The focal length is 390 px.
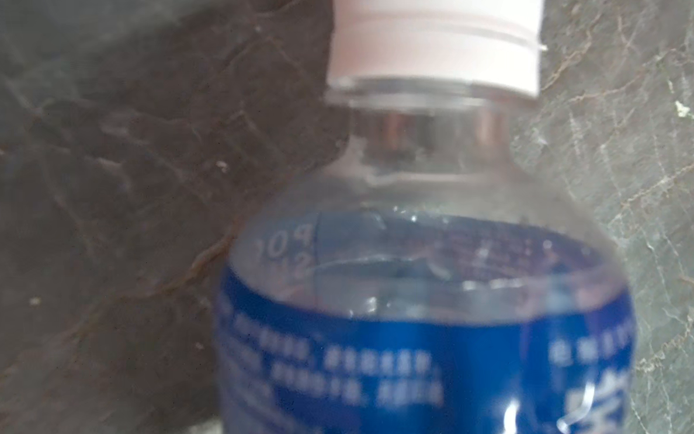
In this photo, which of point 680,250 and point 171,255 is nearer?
point 171,255

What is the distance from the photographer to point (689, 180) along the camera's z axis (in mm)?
127

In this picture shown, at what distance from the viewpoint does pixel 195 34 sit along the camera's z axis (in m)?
0.091

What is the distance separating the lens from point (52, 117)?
0.091 meters

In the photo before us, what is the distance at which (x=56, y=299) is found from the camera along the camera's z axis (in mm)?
98

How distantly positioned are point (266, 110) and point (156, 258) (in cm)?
4.1

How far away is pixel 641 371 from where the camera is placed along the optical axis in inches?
5.61

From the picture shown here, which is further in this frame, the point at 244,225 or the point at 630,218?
the point at 630,218

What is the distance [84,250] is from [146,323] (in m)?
0.020

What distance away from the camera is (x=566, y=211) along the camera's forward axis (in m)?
0.117

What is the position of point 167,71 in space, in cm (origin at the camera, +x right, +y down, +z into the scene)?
(-3.7, -2.9, 9.2)

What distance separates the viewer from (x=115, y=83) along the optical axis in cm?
9.1

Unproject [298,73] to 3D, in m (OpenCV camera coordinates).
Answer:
(-0.011, -0.032, 0.096)

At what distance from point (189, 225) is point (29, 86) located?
0.038 metres

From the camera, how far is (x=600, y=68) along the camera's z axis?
11.0 cm
